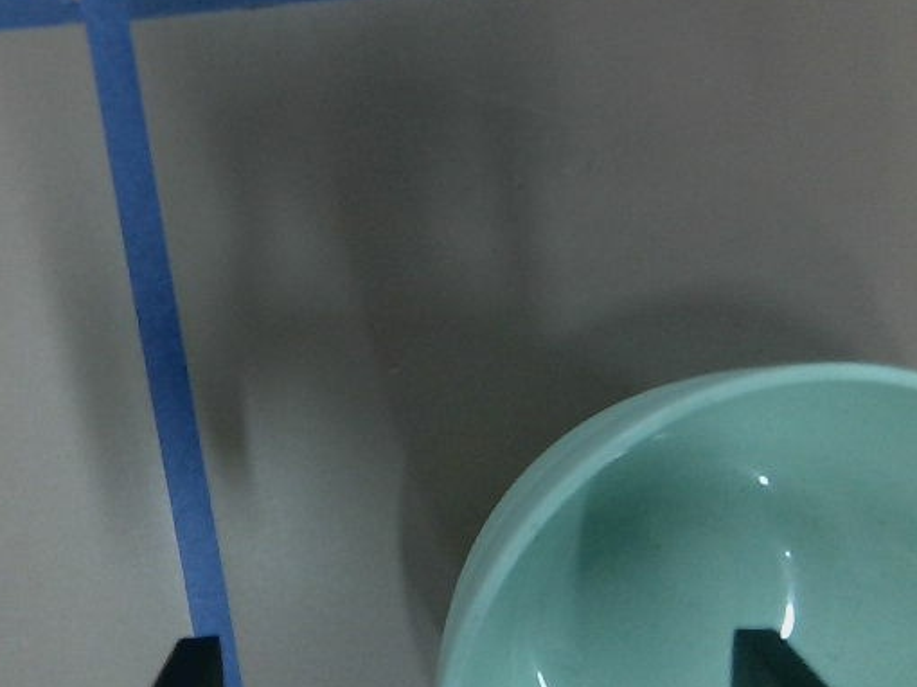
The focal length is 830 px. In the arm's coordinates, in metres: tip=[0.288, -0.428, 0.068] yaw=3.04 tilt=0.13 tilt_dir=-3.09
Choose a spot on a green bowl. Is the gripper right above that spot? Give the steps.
Green bowl: pixel (795, 500)
Going straight down, the gripper lands at: (428, 551)
Gap right in the picture ≈ 0.093 m
Gap up in the picture ≈ 0.013 m
Picture right, in the arm's axes = (cos(yaw), sin(yaw)) = (cos(3.04), sin(3.04)) = (-0.995, 0.101)
Picture up, in the arm's axes = (-sin(yaw), cos(yaw)) = (-0.101, -0.995)
Move = gap right · picture right + gap up · picture up = 0.093 · (-0.995, 0.101) + 0.013 · (-0.101, -0.995) = (-0.094, -0.004) m
New position = tip + move = (0.288, -0.428) + (-0.094, -0.004) = (0.194, -0.432) m
Length of the move = √((-0.094)² + (-0.004)²) = 0.094 m
Lined up (within 0.02 m)? 0.094 ≥ 0.02, so no
